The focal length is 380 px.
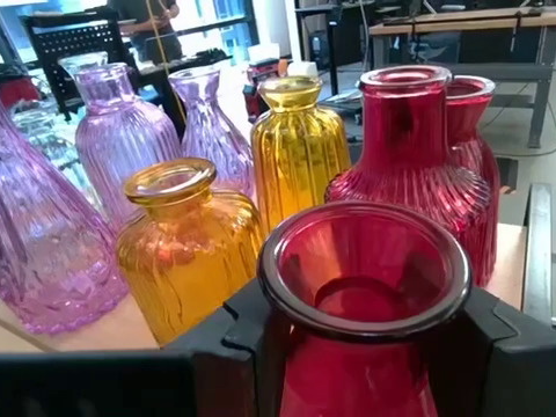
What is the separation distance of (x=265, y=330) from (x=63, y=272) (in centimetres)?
19.6

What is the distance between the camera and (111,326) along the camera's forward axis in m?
0.228

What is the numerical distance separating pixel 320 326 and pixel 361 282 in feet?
0.111

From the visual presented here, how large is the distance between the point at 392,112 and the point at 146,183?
97mm

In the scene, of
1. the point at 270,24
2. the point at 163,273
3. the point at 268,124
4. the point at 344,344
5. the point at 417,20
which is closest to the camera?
the point at 344,344

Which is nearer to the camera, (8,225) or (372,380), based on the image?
(372,380)

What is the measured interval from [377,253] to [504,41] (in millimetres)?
3200

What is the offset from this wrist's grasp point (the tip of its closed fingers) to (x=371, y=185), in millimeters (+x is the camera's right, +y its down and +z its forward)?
(15, -28, 38)

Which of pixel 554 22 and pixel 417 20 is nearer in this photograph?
pixel 554 22

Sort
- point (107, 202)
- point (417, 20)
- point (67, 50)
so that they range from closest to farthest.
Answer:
point (107, 202)
point (67, 50)
point (417, 20)

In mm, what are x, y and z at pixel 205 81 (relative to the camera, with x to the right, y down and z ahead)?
(-51, -91, 277)

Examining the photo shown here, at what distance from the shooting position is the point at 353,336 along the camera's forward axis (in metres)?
0.061

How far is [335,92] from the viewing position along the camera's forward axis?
3.564m

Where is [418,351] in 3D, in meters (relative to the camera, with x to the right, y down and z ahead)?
(0.028, 0.029, 0.073)

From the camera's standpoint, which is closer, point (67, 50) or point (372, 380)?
point (372, 380)

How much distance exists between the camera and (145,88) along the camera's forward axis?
2.558 m

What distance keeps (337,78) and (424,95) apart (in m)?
3.706

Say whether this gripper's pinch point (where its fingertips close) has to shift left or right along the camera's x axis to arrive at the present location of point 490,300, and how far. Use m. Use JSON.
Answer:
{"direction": "right", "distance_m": 0.022}

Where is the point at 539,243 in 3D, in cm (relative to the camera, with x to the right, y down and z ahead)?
(13.0, 1.8, 17.3)

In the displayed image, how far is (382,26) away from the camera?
2.699 m

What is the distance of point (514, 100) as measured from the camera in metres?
2.923

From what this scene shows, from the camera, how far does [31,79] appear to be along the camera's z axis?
7.505ft

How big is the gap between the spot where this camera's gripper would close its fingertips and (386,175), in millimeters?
50

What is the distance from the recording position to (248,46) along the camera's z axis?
185.93 inches

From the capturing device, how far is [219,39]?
429.6 centimetres

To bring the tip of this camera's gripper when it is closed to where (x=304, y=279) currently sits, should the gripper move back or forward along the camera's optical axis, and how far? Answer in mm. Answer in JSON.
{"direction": "back", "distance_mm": 17}

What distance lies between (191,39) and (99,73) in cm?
402.3
